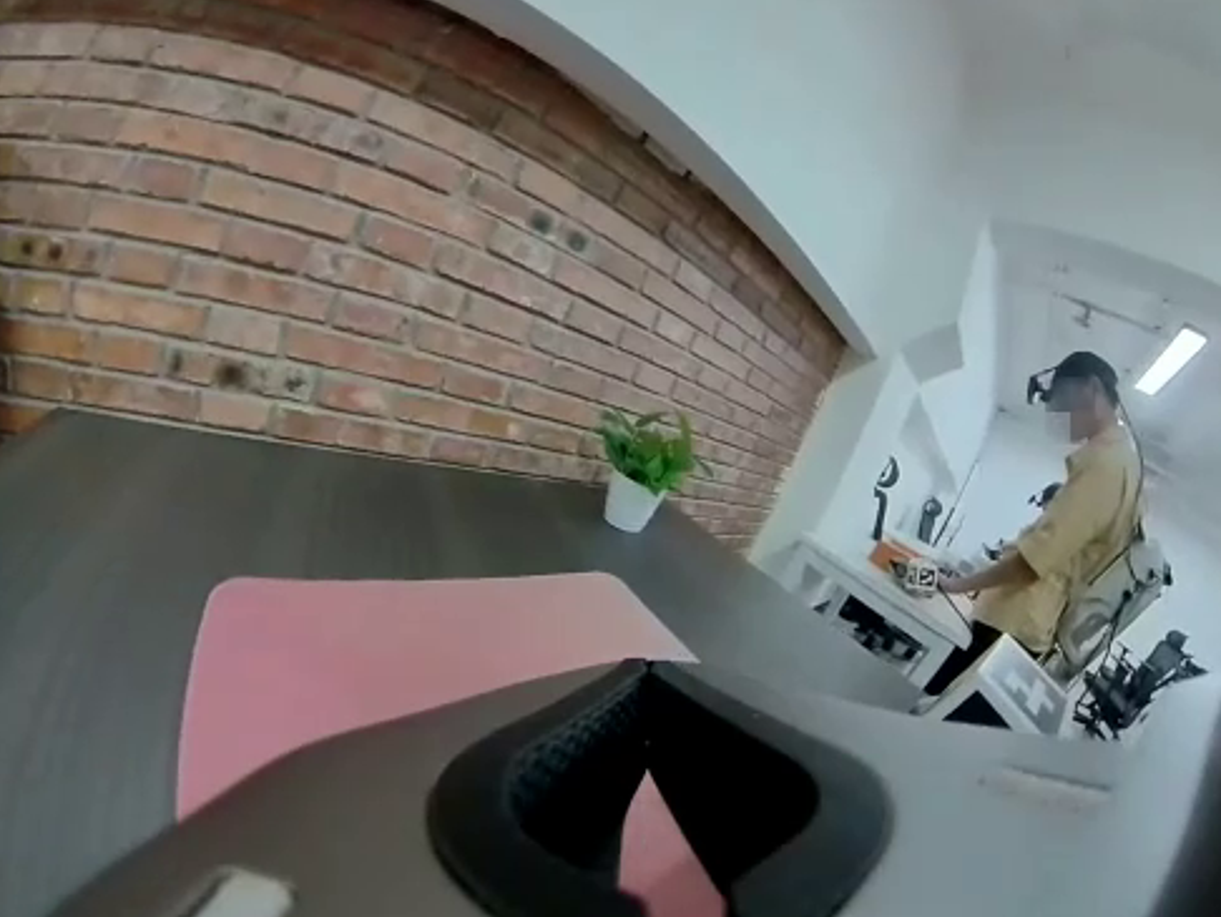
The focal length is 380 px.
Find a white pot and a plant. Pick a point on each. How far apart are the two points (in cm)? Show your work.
White pot: at (631, 503), depth ≈ 65.7 cm
Plant: at (644, 453), depth ≈ 66.2 cm
Difference in the image plane ≈ 9.1 cm
Depth difference = 66.2 - 65.7 = 0.5 cm
Straight-line distance = sqrt(difference in the image plane^2 + depth difference^2) = sqrt(9.1^2 + 0.5^2) = 9.1 cm
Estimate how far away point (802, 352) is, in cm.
111.7
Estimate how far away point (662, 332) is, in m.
0.781
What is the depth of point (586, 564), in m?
0.517
